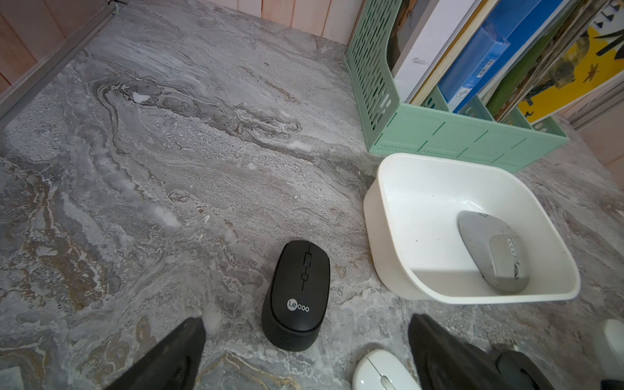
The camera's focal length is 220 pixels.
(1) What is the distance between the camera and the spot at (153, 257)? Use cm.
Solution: 21.1 centimetres.
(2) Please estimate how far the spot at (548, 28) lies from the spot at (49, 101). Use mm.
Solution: 597 millimetres.
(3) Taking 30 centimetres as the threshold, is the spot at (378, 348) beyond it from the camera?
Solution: No.
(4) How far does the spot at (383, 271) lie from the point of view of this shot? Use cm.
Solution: 23.5 centimetres.
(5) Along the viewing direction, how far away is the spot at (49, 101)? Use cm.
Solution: 26.2 centimetres.
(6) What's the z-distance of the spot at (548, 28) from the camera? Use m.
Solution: 0.256 metres.
